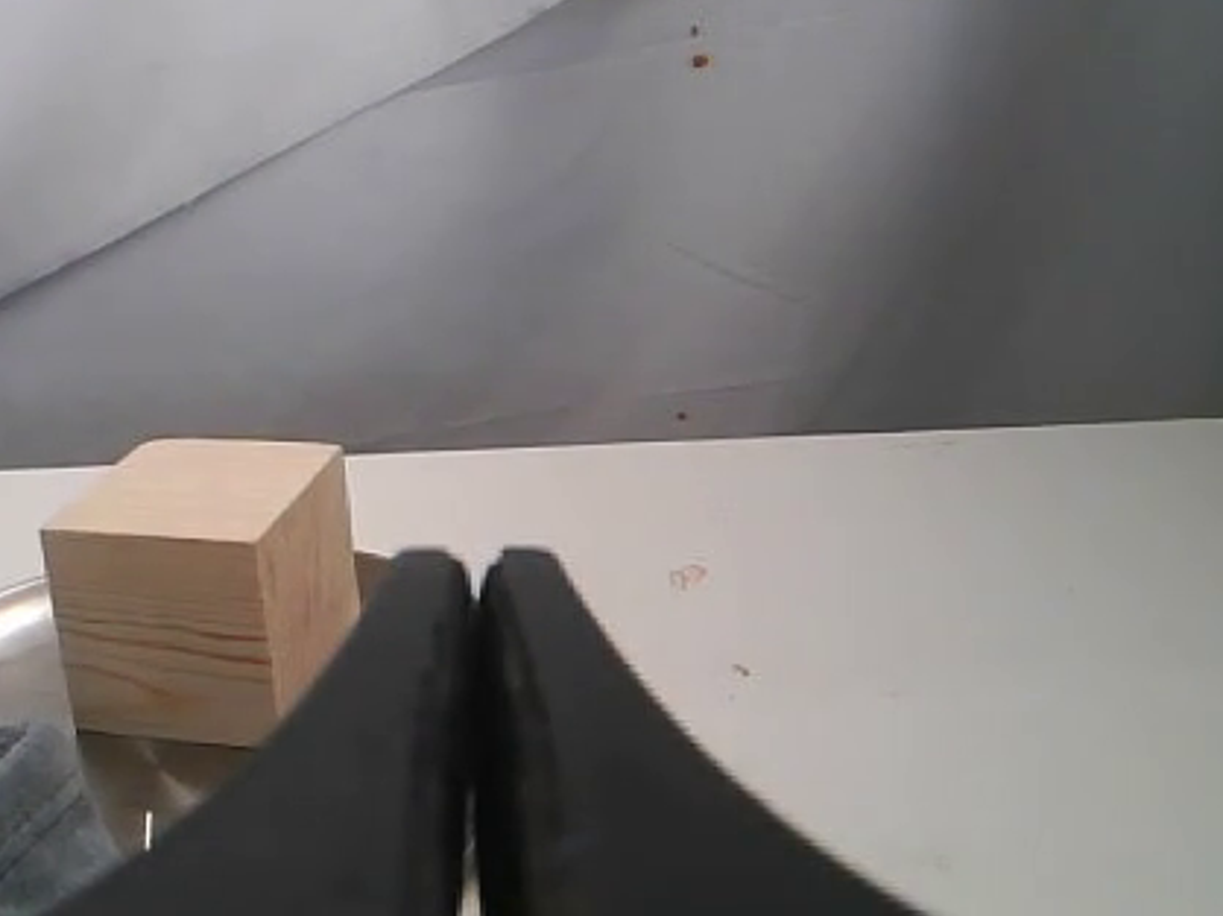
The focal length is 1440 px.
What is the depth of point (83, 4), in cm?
89.9
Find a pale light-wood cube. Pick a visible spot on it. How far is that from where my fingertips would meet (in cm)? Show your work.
Where the fingertips would meet: at (471, 730), depth ≈ 12.0 cm
Pale light-wood cube: at (200, 572), depth ≈ 48.2 cm
Ahead = object depth − fingertip depth = 48.2 − 12.0 = 36.2 cm
Right of the fingertips ≈ -8.6 cm
Down from the fingertips ≈ 4.9 cm
Straight-line distance = √(ahead² + right² + down²) = √(36.2² + (-8.6)² + 4.9²) = 37.5 cm
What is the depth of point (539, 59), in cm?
90.7
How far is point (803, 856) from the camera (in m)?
0.072
